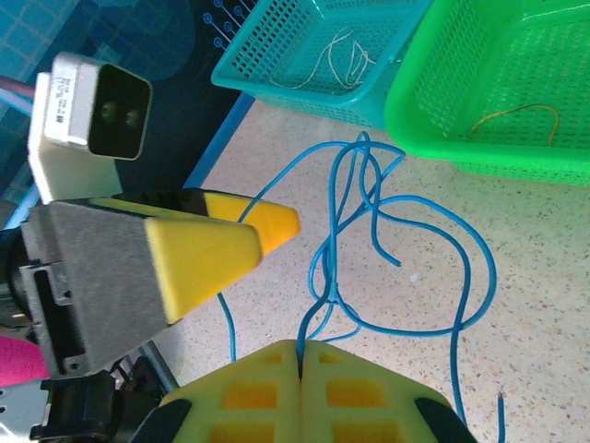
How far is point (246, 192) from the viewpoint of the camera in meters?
0.58

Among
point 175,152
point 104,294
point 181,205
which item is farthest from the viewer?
point 175,152

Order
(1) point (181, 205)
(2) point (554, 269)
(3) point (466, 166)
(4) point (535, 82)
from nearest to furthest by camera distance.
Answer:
(1) point (181, 205), (2) point (554, 269), (3) point (466, 166), (4) point (535, 82)

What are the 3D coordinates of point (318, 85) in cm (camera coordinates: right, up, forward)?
(3.6, 22.4, 57.7)

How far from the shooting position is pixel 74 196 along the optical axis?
0.17 metres

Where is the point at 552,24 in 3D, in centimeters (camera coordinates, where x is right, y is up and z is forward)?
(26.6, 20.8, 37.2)

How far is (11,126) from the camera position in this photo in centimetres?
54.3

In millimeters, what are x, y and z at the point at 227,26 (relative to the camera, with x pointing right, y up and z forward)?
(-133, 383, 690)

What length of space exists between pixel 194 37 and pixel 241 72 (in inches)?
5.38

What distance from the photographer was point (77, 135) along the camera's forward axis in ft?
0.53

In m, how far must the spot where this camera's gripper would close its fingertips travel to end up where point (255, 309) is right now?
0.39

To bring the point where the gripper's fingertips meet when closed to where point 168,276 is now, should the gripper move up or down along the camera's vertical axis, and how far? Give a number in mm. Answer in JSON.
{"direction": "up", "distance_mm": 19}

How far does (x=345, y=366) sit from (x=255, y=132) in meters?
0.60

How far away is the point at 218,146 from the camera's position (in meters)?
0.71

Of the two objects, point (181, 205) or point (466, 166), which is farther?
point (466, 166)

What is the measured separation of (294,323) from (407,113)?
0.26 m

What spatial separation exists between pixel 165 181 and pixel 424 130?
535 millimetres

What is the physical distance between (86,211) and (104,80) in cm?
8.0

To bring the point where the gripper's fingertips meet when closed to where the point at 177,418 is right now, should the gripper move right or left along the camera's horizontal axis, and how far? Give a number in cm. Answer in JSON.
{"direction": "left", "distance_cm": 2.1}

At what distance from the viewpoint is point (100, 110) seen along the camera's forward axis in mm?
163

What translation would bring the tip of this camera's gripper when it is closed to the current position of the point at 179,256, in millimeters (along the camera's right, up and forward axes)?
(-38, 25, 20)

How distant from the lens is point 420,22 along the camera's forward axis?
1.157 feet

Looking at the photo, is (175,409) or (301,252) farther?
(301,252)

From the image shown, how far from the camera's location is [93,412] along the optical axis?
0.39 meters

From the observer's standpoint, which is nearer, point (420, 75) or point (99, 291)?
point (99, 291)

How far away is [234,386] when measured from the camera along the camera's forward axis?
71 mm

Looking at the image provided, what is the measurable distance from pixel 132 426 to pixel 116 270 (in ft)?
1.37
